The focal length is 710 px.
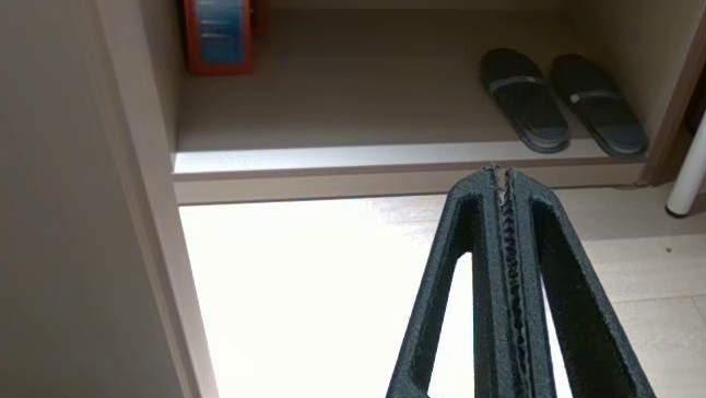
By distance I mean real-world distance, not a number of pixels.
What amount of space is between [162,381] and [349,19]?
0.897m

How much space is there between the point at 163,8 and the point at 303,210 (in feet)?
1.276

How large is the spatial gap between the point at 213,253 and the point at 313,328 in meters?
0.216

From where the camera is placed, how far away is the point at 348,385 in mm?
939

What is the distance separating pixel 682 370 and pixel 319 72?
818mm

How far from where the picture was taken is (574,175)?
1212 millimetres

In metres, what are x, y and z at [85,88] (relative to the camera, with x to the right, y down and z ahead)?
(-0.202, -0.083, 0.564)

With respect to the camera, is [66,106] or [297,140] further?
[297,140]

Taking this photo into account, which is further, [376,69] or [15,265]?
[376,69]

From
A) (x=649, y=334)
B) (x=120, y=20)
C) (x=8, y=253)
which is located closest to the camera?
(x=120, y=20)

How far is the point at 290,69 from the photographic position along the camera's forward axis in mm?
1352

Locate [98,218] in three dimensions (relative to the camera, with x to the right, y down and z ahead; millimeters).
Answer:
(-226, 19, 658)

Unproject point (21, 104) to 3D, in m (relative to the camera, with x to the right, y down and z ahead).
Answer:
(-0.258, -0.073, 0.584)

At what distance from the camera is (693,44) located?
41.23 inches

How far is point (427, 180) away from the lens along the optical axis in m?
1.204

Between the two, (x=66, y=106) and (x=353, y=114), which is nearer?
(x=66, y=106)

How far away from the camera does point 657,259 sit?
1100mm

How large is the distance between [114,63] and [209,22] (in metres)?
0.758

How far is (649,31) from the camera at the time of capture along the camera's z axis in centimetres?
116.2

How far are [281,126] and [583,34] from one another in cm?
66.6

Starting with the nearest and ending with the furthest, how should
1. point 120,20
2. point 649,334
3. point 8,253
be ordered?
point 120,20 < point 8,253 < point 649,334

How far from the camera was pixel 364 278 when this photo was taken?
42.37 inches

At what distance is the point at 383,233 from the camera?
3.758ft
